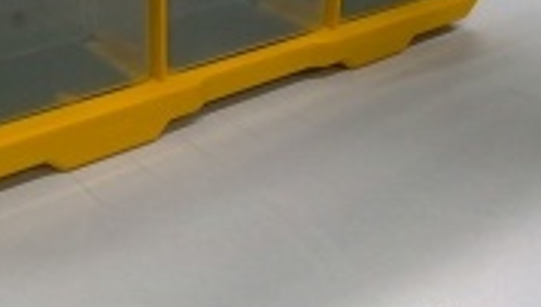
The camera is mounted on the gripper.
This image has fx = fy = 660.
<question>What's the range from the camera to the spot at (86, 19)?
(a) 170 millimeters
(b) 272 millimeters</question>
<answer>b</answer>
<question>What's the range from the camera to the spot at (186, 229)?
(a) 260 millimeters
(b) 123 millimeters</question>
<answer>a</answer>
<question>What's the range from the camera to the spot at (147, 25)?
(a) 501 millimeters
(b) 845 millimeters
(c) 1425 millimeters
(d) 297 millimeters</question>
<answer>d</answer>
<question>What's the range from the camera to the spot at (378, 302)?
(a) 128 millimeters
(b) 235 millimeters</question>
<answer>b</answer>
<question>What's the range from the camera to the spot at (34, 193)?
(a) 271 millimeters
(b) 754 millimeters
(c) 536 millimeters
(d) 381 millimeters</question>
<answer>a</answer>
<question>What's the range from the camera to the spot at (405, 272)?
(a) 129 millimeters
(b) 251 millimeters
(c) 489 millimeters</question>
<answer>b</answer>
